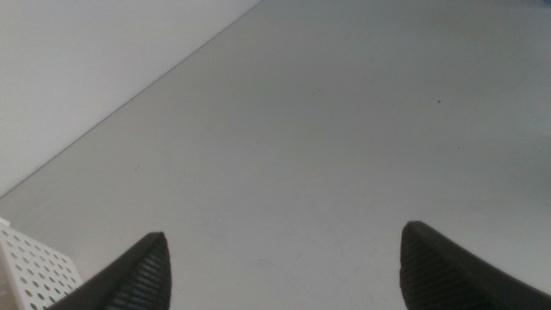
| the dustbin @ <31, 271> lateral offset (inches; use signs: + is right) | -9.9 |
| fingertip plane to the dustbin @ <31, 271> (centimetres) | 22.9 |
